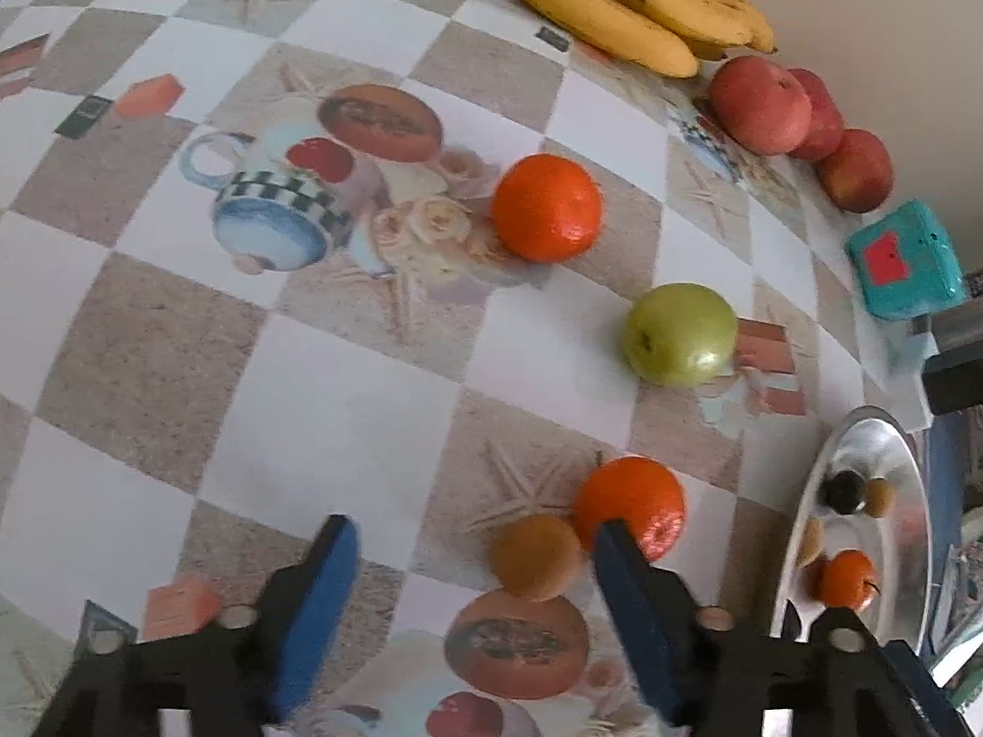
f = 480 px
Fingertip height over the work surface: 0.6 inches
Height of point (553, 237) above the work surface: 0.9 inches
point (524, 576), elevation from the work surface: 0.7 inches
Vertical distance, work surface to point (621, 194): 0.0 inches
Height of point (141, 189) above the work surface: 0.0 inches
